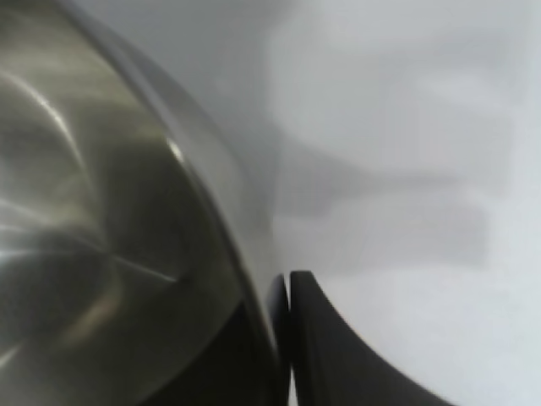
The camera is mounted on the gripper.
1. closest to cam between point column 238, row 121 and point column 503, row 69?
point column 503, row 69
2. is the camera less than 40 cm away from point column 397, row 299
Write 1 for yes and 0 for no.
1
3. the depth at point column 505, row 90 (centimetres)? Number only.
16.4
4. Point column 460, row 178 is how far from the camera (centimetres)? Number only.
17.0
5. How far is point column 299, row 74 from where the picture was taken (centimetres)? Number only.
18.4
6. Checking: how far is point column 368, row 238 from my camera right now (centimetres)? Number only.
18.1
